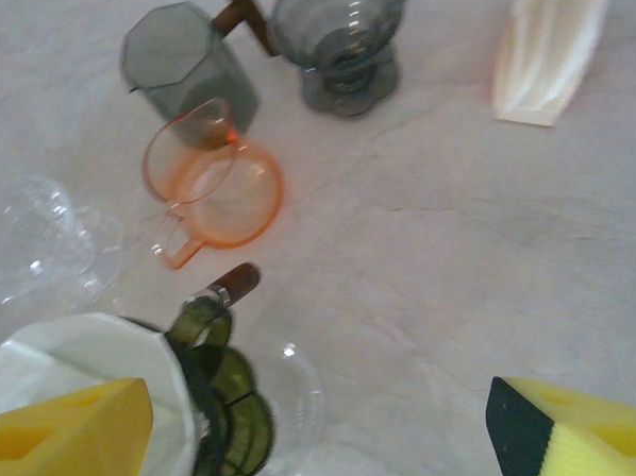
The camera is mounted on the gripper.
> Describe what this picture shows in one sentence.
Several tinted and clear glass cups and dishes sit on a pale, marbled surface, with the yellow tips of a gripper at the bottom corners.
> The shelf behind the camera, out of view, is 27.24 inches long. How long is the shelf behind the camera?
27.24 inches
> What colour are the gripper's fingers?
The gripper's fingers are mostly yellow.
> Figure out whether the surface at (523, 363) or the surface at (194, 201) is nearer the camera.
The surface at (523, 363)
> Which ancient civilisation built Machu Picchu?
The Inca
